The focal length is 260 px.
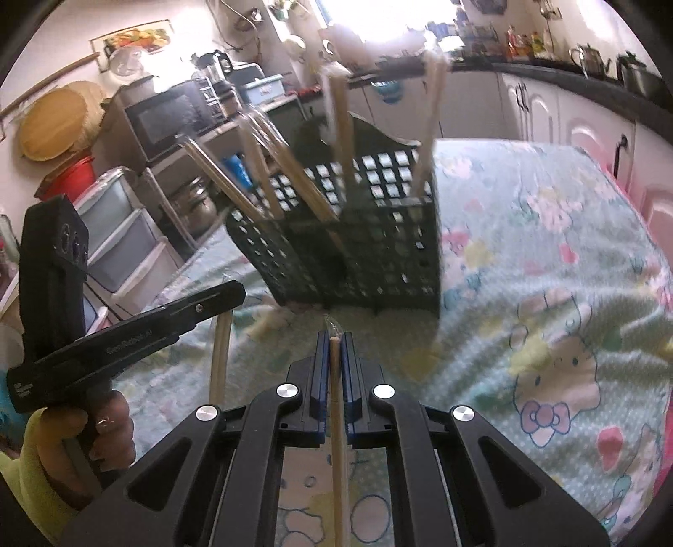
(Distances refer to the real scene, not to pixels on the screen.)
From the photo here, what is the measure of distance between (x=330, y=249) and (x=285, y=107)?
1720 mm

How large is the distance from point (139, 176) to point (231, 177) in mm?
826

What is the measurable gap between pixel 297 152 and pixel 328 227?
9.3cm

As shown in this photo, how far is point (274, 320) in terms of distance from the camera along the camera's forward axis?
0.260 m

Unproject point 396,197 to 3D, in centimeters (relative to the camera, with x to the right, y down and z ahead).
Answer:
(5.5, -7.1, 21.7)

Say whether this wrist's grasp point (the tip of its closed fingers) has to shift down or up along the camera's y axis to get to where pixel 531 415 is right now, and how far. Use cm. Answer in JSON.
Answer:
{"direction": "down", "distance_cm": 5.6}

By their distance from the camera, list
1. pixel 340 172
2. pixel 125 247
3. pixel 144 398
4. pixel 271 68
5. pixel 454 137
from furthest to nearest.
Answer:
pixel 271 68
pixel 454 137
pixel 125 247
pixel 144 398
pixel 340 172

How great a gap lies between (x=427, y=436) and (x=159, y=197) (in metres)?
0.994

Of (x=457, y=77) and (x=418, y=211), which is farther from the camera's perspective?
(x=457, y=77)

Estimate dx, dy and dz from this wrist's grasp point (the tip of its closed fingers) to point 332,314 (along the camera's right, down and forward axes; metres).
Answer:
(-0.003, -0.001, 0.115)

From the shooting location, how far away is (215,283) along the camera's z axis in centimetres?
35.3

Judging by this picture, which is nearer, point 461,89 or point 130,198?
point 130,198

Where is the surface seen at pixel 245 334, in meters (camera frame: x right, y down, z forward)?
(-0.095, 0.061, 0.259)

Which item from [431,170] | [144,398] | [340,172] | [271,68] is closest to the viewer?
[431,170]

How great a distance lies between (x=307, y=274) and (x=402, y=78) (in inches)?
58.47

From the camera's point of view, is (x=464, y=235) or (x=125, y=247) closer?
(x=464, y=235)

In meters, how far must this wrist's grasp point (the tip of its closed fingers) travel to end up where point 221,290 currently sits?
0.095

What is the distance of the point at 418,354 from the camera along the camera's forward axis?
0.185 m

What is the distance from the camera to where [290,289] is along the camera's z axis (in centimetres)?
26.1

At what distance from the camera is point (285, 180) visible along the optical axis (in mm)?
247

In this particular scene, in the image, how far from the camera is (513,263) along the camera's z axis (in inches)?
8.13

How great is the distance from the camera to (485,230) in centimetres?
25.2

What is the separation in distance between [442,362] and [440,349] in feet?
0.038

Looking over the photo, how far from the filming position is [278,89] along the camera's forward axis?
1.291 metres

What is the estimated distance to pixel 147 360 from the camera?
0.922 ft

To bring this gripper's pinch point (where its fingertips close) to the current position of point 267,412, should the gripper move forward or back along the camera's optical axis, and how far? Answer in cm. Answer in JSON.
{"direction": "back", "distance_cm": 6.6}

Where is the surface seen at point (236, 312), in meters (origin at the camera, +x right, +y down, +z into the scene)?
(-0.116, 0.041, 0.290)
